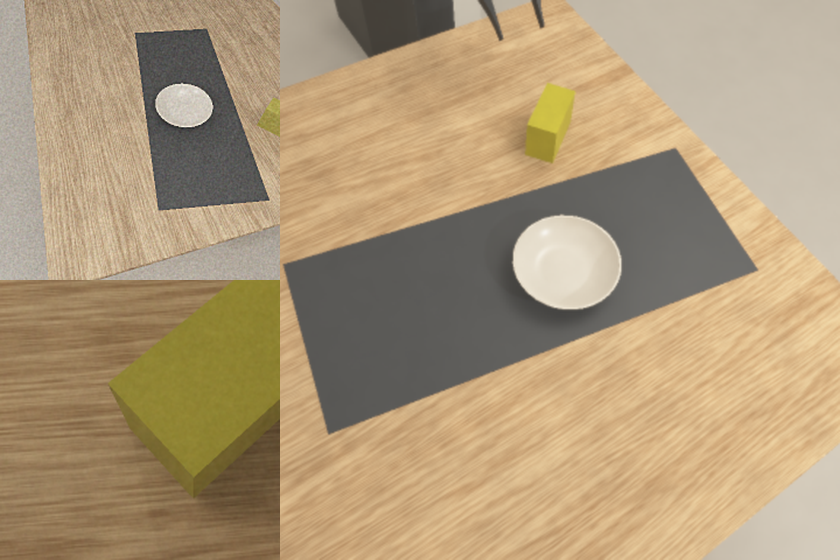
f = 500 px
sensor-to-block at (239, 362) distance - 203 millimetres
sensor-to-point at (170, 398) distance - 202 millimetres
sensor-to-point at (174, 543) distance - 260 millimetres
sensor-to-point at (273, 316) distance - 207 millimetres
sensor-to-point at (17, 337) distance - 300 millimetres
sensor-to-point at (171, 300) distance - 297 millimetres
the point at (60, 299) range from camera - 304 millimetres
